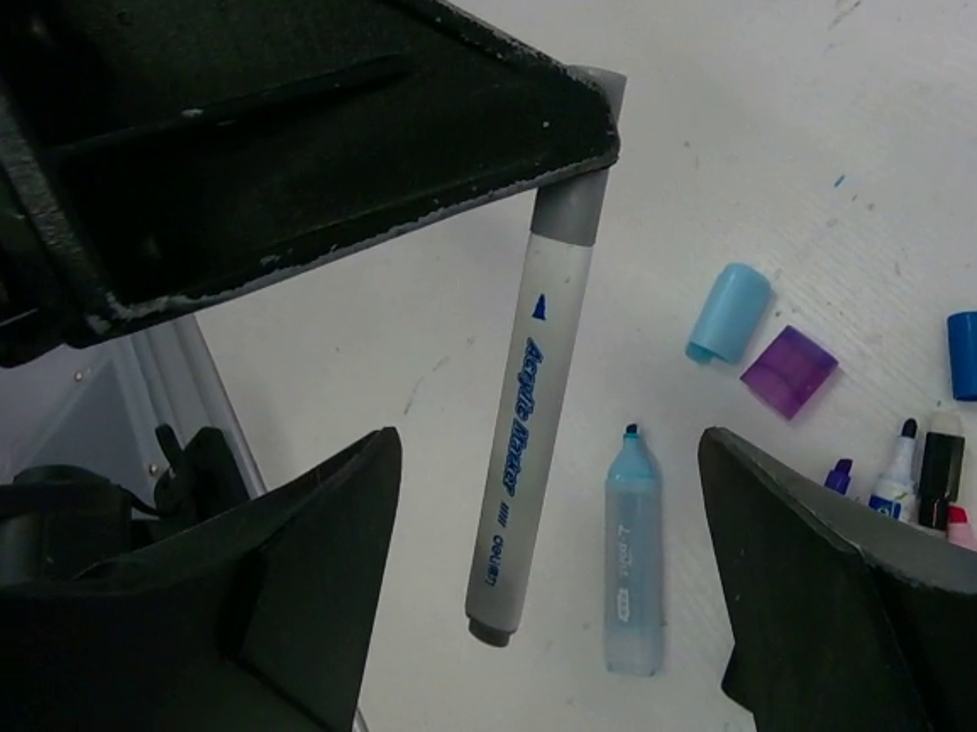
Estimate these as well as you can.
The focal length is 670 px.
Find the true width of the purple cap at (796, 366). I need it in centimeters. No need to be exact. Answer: 3
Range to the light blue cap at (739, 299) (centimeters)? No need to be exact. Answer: 28
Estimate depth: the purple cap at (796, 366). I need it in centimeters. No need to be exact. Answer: 26
